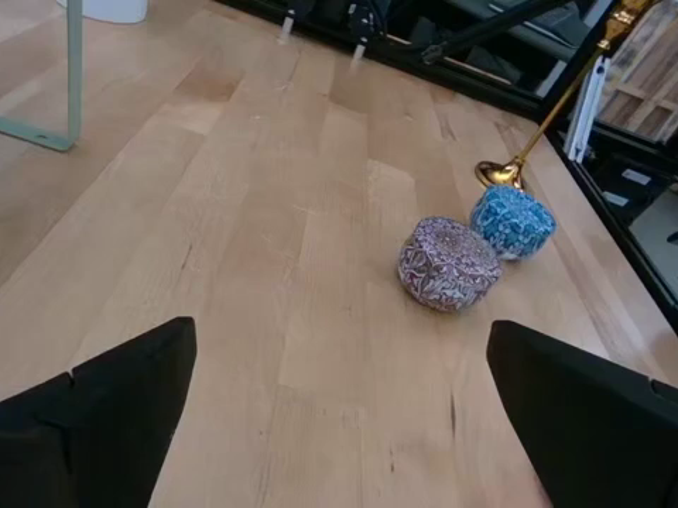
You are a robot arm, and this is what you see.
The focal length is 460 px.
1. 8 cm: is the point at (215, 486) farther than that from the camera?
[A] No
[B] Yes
B
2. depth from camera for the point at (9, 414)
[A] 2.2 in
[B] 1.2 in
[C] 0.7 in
A
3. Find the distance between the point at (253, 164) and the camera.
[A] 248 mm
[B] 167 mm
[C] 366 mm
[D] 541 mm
C
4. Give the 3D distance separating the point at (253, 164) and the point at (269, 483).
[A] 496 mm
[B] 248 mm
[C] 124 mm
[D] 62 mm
B
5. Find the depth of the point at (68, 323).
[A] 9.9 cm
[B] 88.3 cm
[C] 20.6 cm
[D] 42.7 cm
C
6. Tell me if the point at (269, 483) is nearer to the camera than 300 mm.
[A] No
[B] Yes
B
